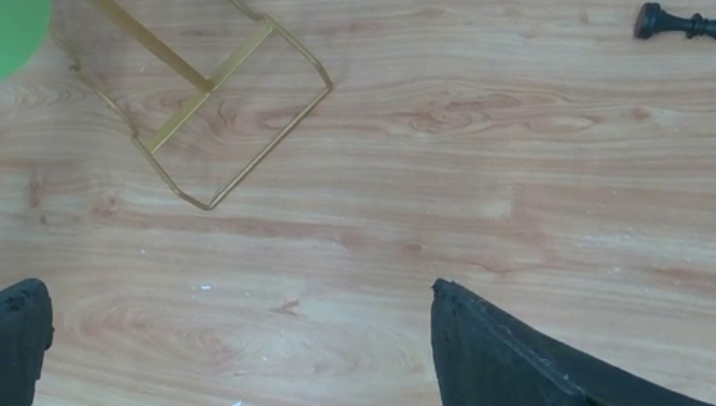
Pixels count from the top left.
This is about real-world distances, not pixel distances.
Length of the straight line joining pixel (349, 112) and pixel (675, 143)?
The distance from pixel (349, 112) to pixel (675, 143) is 234 mm.
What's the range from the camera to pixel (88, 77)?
From the look of it, pixel (88, 77) is 587 mm from the camera.
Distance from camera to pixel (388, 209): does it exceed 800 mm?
nope
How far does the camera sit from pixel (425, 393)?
Measured from the camera, pixel (425, 393) is 471 mm away.
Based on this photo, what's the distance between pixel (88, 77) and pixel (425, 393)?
The vector from pixel (88, 77) to pixel (425, 393) has a length of 423 mm.
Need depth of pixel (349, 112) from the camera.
The distance between the camera and pixel (349, 112) comes out to 527 mm.
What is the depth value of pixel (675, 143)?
The picture puts pixel (675, 143) at a depth of 475 mm.
